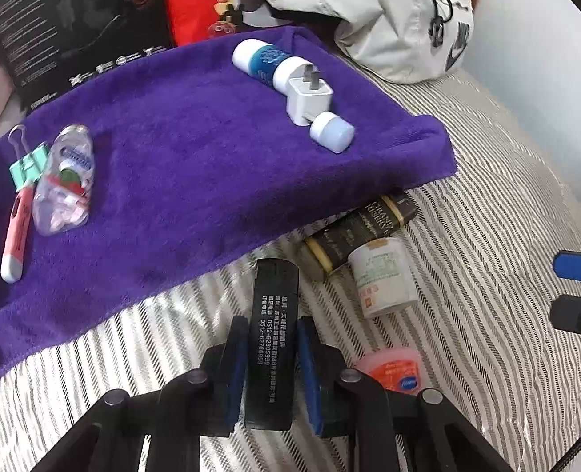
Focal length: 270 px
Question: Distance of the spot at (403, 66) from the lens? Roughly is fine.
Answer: 24cm.

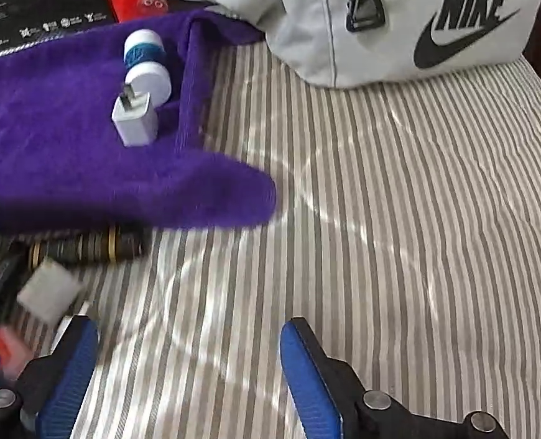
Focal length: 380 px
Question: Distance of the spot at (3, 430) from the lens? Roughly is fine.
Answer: 5cm.

